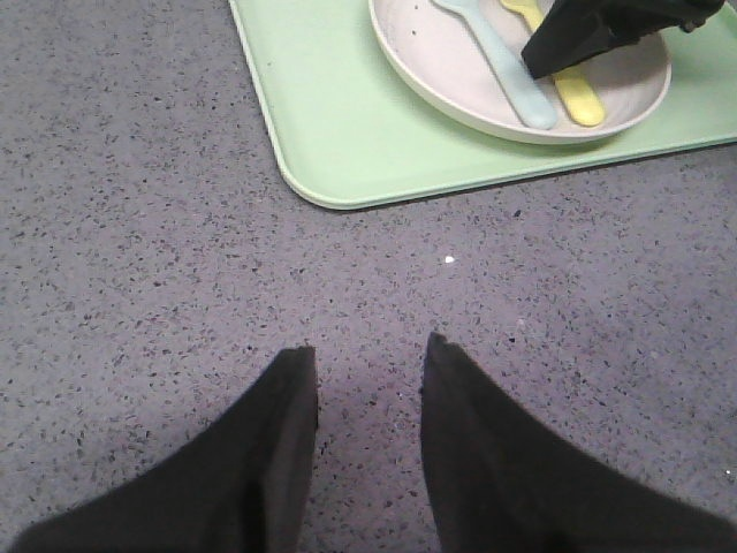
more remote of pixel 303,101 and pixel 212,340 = pixel 303,101
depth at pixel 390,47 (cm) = 35.8
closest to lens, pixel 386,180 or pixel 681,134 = pixel 386,180
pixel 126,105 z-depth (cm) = 31.6
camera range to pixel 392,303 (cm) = 27.8
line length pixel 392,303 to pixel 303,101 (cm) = 13.8
